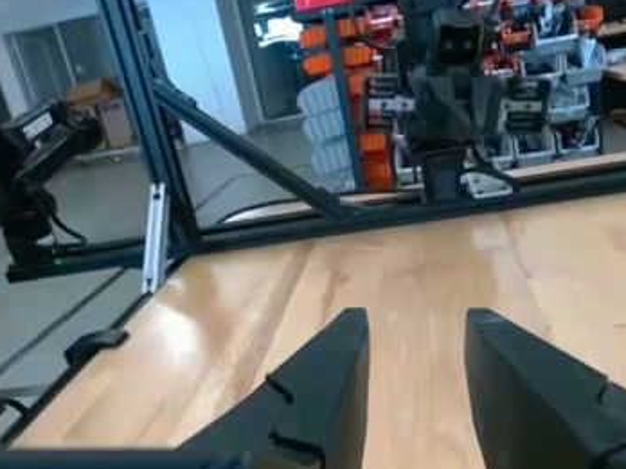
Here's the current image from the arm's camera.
* **depth of the surface at (258, 53):** 497.7cm.
* **depth of the surface at (382, 383):** 42.2cm.
* **nearer of the surface at (349, 18) and the surface at (382, 407):** The surface at (382, 407).
* **distance the surface at (258, 53) to the surface at (67, 439):** 484.3cm.
* **camera range to the surface at (536, 317):** 45.9cm.
* **spatial distance the surface at (349, 18) to the surface at (276, 38):** 264.4cm.
* **sensor-to-surface at (276, 38) distance:** 493.5cm.
